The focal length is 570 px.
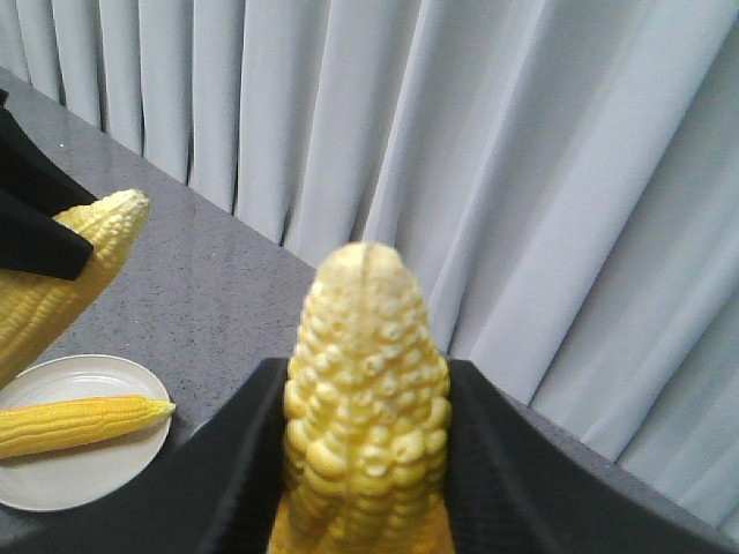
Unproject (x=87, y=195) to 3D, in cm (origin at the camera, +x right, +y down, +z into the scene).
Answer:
(-14.3, -3.4, 29.5)

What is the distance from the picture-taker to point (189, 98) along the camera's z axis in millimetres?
951

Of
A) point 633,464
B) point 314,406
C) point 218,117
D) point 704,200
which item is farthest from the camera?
point 218,117

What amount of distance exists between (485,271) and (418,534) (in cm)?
66.4

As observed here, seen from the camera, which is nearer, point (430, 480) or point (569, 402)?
point (430, 480)

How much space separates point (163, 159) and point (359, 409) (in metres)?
1.060

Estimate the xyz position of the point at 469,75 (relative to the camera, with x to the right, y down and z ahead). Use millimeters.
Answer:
(120, -218, 672)

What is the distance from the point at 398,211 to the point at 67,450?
0.479 m

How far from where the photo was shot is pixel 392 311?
101 millimetres

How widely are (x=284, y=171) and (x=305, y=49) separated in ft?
0.630

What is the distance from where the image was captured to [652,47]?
0.523 meters

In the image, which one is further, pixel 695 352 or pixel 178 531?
pixel 695 352

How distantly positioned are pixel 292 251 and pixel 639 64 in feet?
1.919

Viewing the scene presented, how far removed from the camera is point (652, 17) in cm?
51.9

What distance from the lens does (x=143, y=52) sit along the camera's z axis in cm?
94.7

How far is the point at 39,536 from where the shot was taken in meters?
0.069

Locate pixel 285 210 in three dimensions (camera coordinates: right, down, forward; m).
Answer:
(-0.133, -0.083, 0.936)

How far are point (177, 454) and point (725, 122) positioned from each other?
1.948 feet

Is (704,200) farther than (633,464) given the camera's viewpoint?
No

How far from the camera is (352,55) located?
0.718 metres

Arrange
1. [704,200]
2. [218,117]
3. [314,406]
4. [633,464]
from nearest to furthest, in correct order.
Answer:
[314,406], [704,200], [633,464], [218,117]

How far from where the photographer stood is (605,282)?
654 mm

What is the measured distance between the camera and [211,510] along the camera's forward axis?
0.070 m
